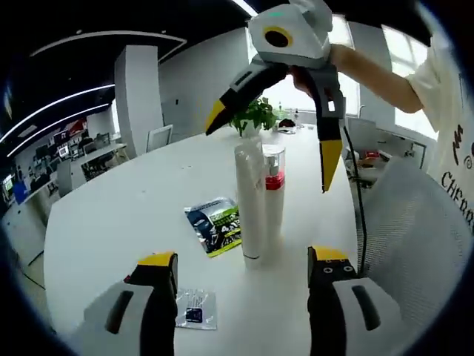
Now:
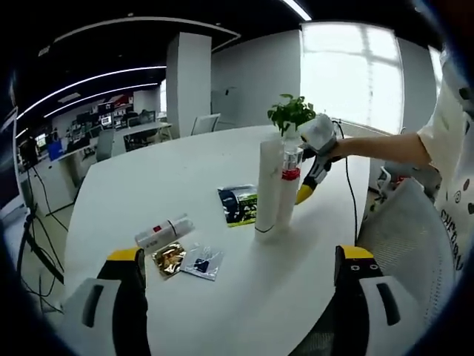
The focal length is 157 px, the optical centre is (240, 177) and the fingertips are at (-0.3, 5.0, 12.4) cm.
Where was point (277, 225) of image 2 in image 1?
[268, 246]
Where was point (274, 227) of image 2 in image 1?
[265, 250]
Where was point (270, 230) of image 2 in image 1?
[262, 254]
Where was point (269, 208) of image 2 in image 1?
[256, 229]
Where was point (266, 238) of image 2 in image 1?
[258, 265]
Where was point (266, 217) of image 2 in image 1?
[255, 240]
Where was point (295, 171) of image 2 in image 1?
[279, 177]
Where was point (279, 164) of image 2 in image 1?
[261, 171]
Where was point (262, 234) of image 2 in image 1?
[253, 261]
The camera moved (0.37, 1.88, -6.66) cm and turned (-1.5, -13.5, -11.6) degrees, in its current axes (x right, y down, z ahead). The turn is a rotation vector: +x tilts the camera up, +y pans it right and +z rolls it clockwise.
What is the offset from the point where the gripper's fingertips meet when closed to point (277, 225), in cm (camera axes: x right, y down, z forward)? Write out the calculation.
Same point in image 1: (268, 246)
Lens distortion: too large to triangulate
Depth by eye: about 29.4 cm
Right of the camera: about 7.3 cm
Down from the camera: about 9.4 cm
From the fingertips = (right, down, depth) - fingertips = (7.3, 9.4, 29.4) - (-0.3, 5.0, 12.4) = (7.6, 4.4, 17.0) cm
Between the fingers? no
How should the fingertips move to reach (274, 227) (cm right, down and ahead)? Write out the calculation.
Same point in image 1: (265, 250)
Lens distortion: too large to triangulate
Depth by eye: about 27.6 cm
Right of the camera: about 6.3 cm
Down from the camera: about 9.3 cm
From the fingertips = (right, down, depth) - fingertips = (6.3, 9.3, 27.6) - (-0.3, 5.0, 12.4) = (6.6, 4.3, 15.2) cm
Between the fingers? no
